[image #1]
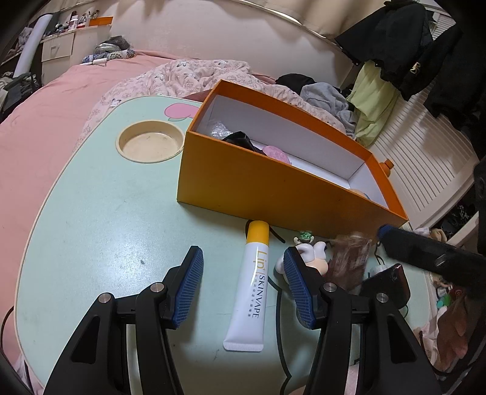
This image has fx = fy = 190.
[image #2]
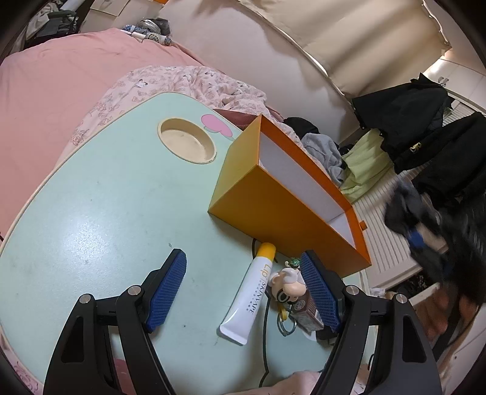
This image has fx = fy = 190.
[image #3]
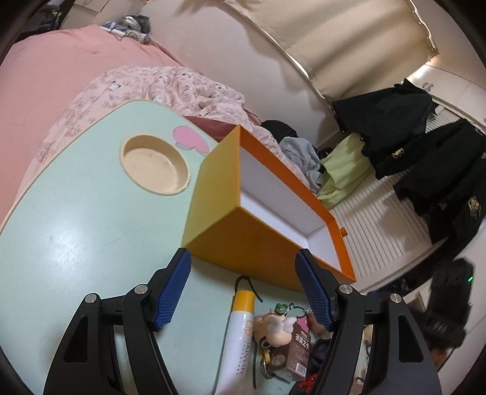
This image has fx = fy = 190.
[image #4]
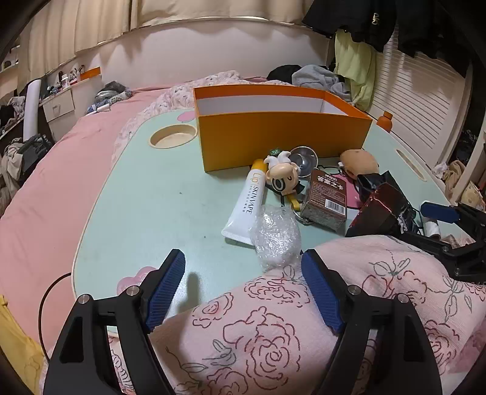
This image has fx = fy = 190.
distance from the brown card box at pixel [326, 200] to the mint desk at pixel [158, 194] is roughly 164 millimeters
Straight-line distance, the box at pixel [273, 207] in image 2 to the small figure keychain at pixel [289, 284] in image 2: 67 millimeters.
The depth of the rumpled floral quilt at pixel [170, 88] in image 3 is 605 millimeters.
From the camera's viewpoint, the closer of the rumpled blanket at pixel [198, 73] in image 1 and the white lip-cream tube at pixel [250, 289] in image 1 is the white lip-cream tube.
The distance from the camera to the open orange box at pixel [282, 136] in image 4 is 192 millimeters.
